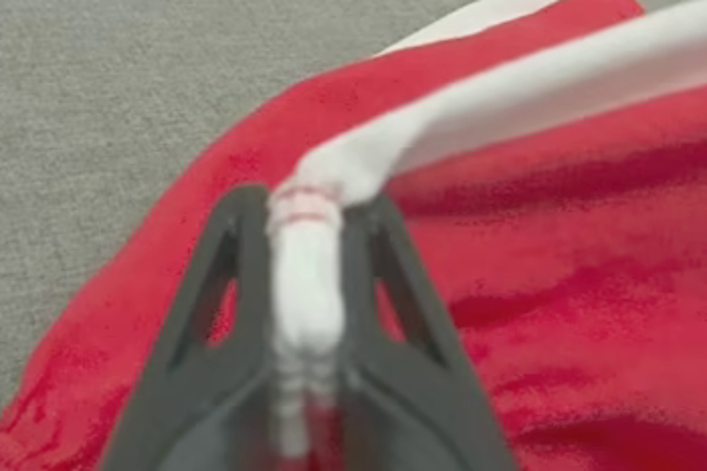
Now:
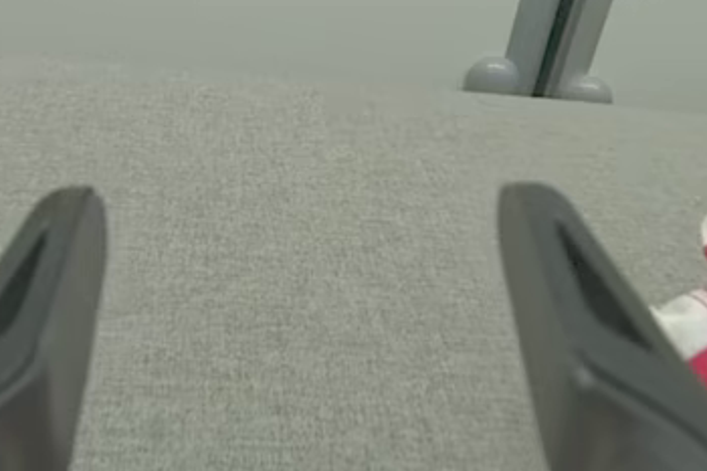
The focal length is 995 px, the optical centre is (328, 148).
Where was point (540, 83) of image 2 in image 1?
out of view
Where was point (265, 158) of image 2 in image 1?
out of view
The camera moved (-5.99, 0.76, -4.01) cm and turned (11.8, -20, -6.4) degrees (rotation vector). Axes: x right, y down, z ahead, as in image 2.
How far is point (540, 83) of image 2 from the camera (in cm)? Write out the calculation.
Match in image 1: out of view, so can't triangulate
Estimated depth ~ 76.8 cm
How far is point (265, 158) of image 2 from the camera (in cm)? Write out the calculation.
Match in image 1: out of view, so can't triangulate
Estimated depth ~ 33.7 cm
